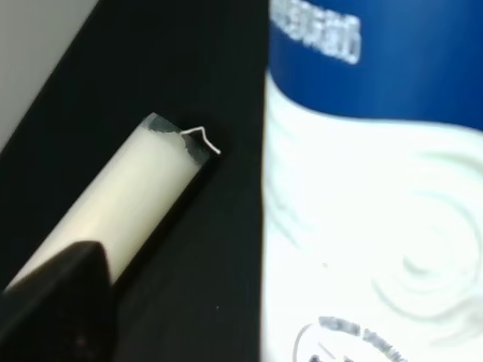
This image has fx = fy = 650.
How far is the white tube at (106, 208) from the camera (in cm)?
39.8
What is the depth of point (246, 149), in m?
0.437
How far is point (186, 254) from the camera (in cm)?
42.1
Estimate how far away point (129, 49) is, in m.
0.484
